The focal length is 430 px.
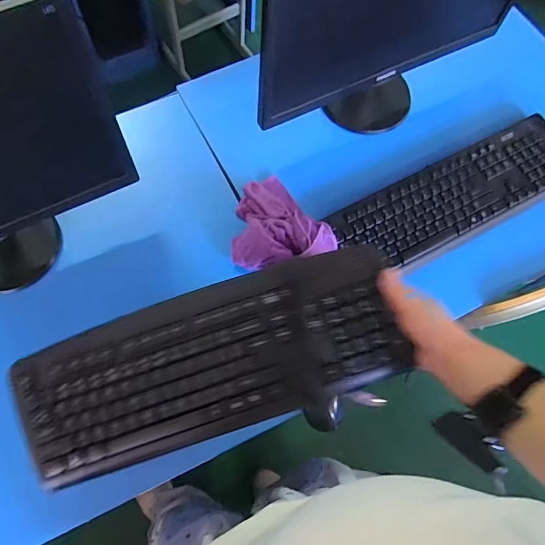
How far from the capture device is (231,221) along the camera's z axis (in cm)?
70.0

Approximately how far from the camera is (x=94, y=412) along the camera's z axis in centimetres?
44.9

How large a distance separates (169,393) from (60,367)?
0.124 m

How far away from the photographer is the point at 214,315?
47.7 centimetres

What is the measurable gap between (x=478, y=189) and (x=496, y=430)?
1.457ft

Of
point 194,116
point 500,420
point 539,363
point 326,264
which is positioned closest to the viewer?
point 500,420

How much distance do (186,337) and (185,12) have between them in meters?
1.486

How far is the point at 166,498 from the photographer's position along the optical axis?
1139 millimetres

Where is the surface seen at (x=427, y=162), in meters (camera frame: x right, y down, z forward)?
(0.289, -0.204, 0.856)

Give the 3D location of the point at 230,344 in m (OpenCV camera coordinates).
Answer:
(-0.050, 0.083, 0.471)

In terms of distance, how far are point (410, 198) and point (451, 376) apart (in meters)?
0.346

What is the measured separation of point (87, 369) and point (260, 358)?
0.637ft

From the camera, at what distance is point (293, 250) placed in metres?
0.626

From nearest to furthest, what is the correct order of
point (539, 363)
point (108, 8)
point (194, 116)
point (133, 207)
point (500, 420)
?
1. point (500, 420)
2. point (133, 207)
3. point (194, 116)
4. point (108, 8)
5. point (539, 363)

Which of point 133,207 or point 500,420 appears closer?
point 500,420

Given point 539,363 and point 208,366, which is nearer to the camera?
point 208,366

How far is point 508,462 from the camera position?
1.387 ft

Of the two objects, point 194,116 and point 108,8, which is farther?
point 108,8

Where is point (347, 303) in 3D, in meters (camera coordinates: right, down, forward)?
(0.082, 0.038, 0.487)

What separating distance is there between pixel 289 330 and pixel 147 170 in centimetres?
40.5

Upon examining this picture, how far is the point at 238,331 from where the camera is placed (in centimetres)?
47.4

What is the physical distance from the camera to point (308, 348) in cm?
47.5

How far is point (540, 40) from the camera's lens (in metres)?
0.868
